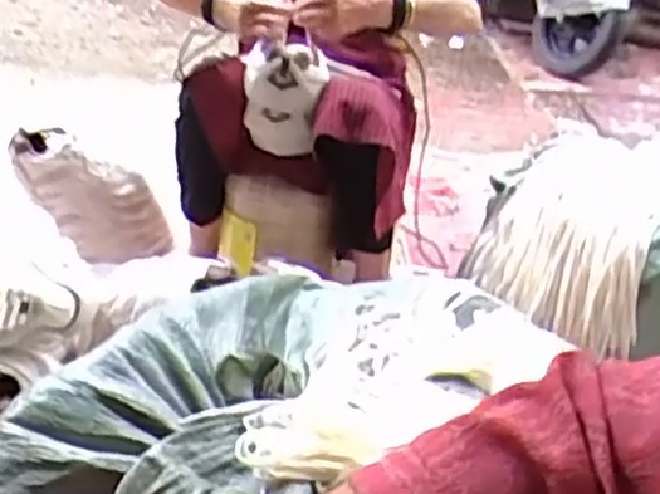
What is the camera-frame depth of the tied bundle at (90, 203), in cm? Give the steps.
Edge pixels: (37, 130), (145, 258)
Actual size parallel to the image plane ≈ 31.0 cm
Size in pixels = √((145 − 37)² + (258 − 130)²) = 167 px
Focal length ≈ 880 px
Distance from the camera = focal length × actual size / size in pixels = 880 × 31.0 / 167 = 163.4 cm
